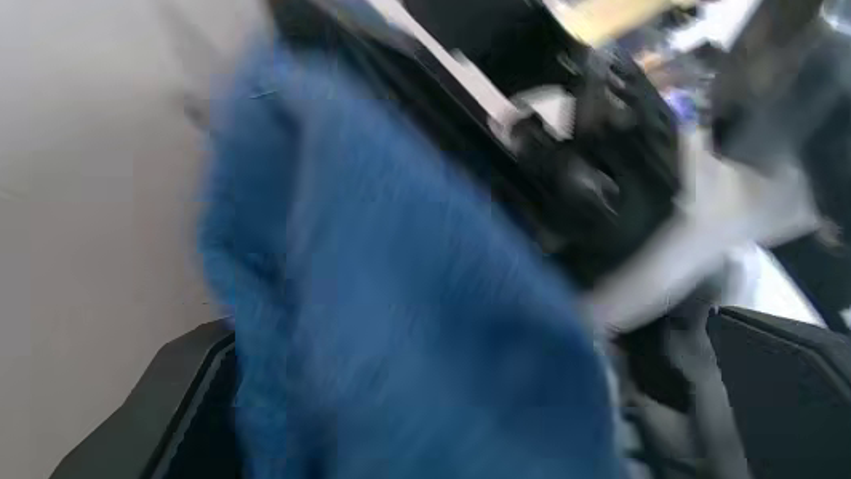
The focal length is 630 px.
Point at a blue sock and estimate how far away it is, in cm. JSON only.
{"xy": [408, 425], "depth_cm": 7.2}
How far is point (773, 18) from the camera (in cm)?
12.4
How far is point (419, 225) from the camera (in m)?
0.077
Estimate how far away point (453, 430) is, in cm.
7.5
